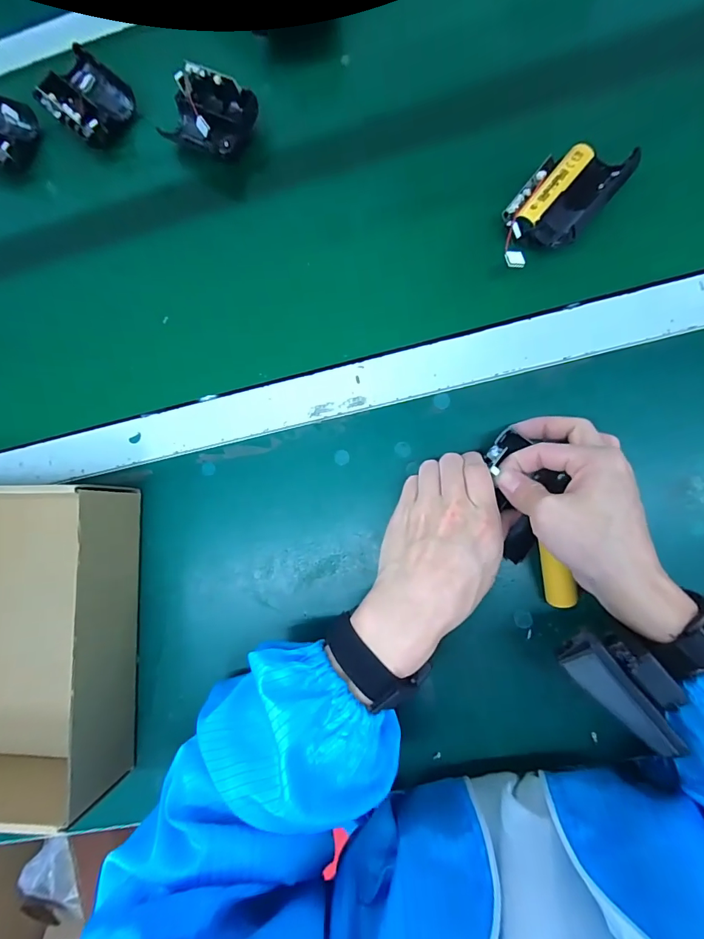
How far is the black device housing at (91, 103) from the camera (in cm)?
40.9
